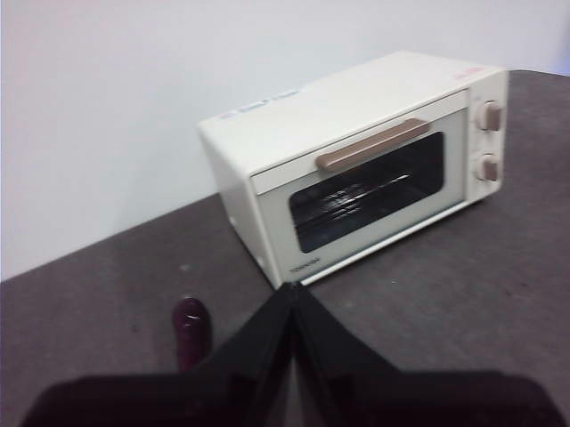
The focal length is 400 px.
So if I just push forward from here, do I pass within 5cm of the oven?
No

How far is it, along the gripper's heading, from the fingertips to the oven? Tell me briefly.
31.5cm forward.

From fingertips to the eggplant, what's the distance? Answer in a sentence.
I'd put it at 40.2cm.

